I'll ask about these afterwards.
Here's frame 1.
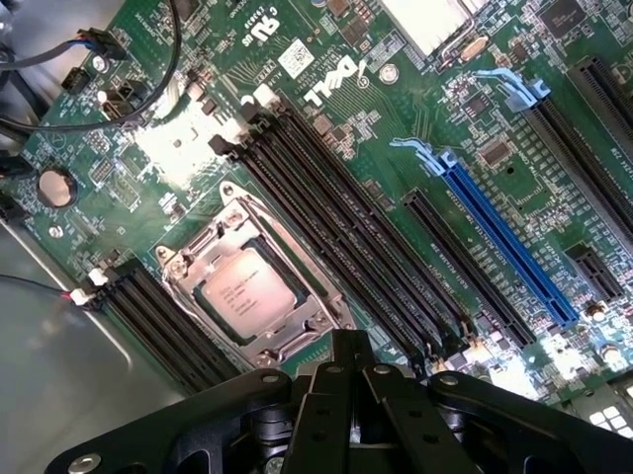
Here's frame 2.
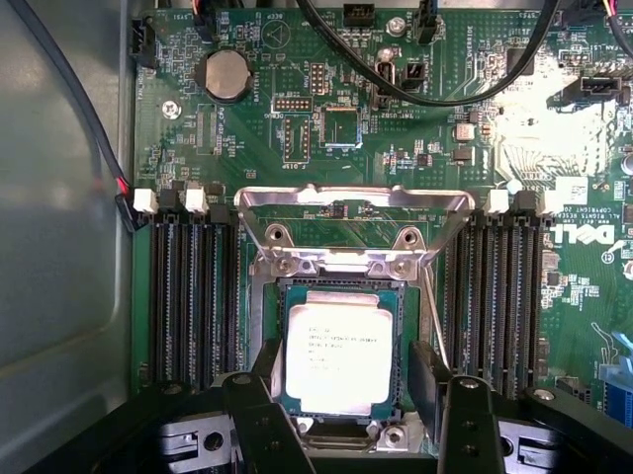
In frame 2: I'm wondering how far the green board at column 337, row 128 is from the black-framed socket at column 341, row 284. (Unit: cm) 6.6
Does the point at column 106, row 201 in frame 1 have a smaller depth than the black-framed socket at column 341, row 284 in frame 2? No.
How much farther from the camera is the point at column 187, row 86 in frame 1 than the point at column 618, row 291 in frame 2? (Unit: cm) 2.5
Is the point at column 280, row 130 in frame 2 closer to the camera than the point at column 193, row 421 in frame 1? No.
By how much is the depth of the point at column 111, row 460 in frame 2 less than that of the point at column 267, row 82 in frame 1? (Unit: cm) 10.5
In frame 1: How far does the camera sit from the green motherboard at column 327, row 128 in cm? 17.6
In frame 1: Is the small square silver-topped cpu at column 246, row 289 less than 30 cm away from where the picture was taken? Yes.
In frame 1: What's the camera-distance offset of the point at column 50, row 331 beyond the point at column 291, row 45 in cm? 3.9
